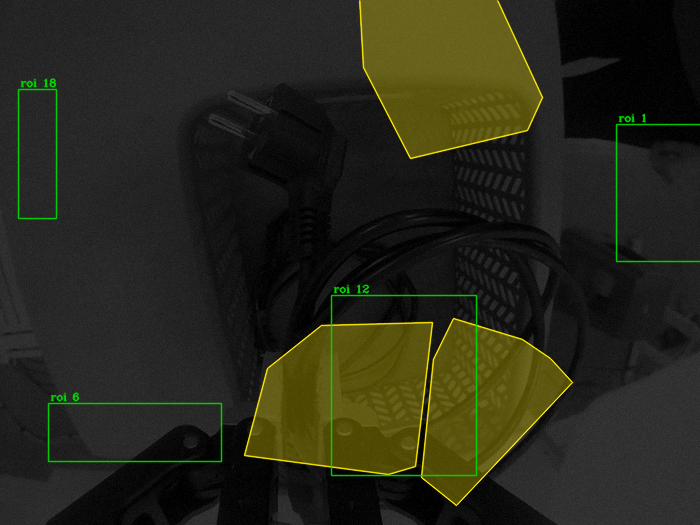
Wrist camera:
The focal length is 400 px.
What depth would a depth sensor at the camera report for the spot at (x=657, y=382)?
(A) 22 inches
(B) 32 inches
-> A
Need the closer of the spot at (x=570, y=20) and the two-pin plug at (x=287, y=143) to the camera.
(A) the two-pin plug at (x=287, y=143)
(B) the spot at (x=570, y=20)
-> A
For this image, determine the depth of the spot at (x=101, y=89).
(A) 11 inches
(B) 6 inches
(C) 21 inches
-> A
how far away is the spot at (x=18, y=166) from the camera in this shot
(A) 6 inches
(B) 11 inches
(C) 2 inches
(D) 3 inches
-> B
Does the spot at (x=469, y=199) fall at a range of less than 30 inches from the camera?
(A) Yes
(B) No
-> A
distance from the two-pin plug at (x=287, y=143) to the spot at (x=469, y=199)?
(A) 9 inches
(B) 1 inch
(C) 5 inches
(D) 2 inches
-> A
